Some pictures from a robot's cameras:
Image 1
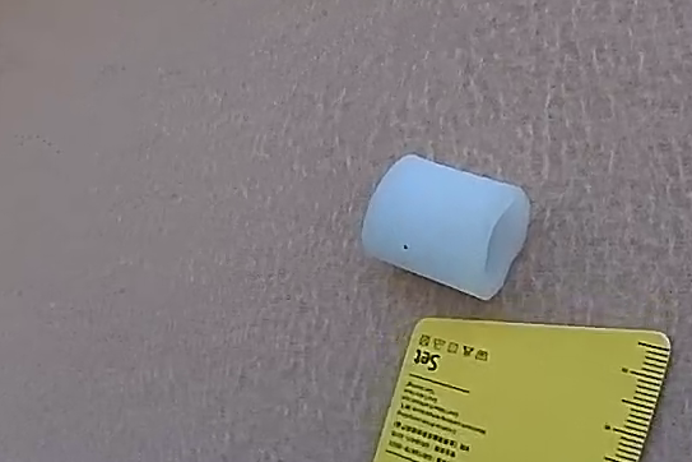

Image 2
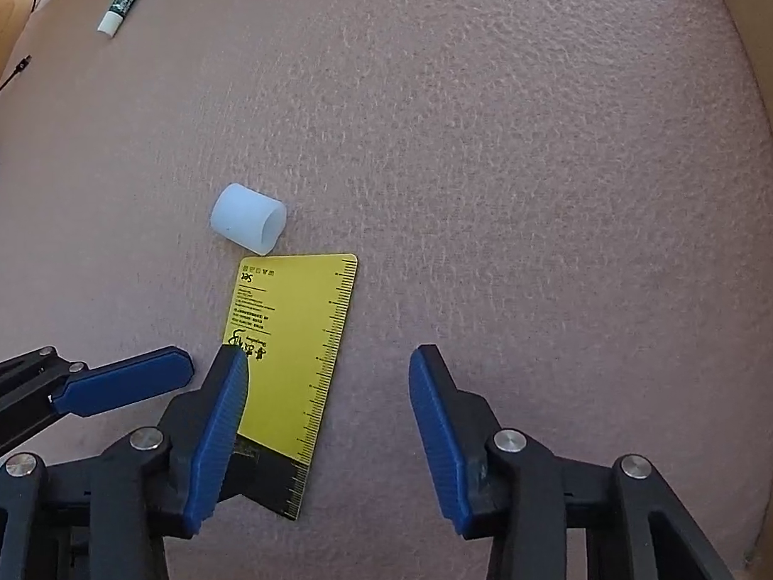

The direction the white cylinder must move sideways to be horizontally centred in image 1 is left.
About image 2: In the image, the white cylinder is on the left.
